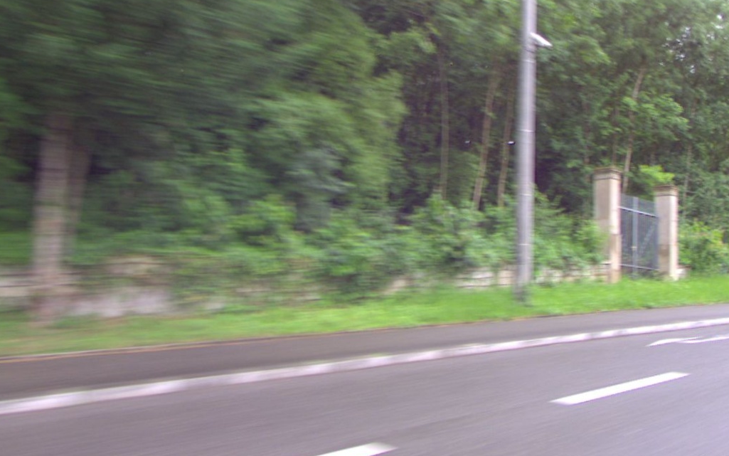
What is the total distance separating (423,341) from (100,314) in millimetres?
5381

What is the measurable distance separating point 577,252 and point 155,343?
15.4m

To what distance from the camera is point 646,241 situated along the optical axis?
95.9ft

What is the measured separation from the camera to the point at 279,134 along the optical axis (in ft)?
50.4

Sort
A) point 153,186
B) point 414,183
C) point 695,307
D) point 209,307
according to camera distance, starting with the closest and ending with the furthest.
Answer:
point 209,307, point 153,186, point 695,307, point 414,183

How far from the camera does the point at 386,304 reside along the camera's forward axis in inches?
587

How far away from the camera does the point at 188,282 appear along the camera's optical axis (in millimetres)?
12792

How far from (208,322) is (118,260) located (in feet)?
6.51

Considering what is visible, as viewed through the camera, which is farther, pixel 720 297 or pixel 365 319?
pixel 720 297

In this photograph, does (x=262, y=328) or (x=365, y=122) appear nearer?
(x=262, y=328)

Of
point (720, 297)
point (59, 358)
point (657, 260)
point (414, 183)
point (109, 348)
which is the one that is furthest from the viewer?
point (414, 183)

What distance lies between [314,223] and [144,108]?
333 inches

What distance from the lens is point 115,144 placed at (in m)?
12.6

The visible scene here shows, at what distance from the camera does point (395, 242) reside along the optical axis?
16.8 m

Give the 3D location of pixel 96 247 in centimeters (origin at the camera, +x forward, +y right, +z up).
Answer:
(1154, -452, -32)

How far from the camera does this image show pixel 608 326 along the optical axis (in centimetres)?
1433

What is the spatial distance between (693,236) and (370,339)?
22269 mm

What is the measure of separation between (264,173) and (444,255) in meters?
4.91

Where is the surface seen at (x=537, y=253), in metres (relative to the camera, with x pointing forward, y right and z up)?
(20.48, 4.85, -0.71)

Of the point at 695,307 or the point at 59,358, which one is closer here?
the point at 59,358

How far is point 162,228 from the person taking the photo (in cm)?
1306

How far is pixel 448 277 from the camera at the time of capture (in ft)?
59.0

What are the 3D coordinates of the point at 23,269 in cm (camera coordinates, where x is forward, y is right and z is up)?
(1073, -540, -64)
